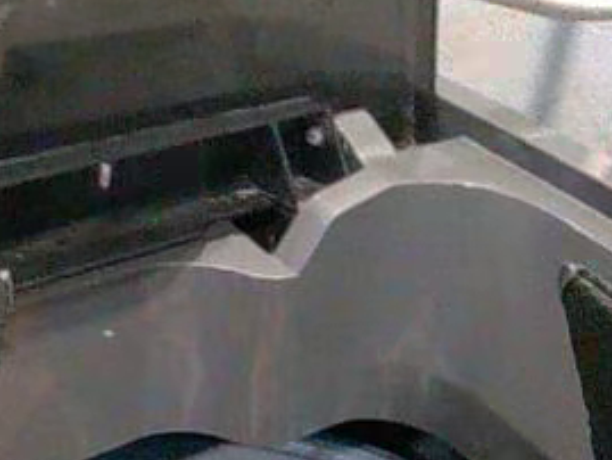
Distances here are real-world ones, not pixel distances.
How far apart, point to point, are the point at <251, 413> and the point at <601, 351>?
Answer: around 22.4 cm
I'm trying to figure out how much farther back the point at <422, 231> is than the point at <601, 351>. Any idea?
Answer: around 18.8 cm
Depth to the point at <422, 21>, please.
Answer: around 31.2 cm
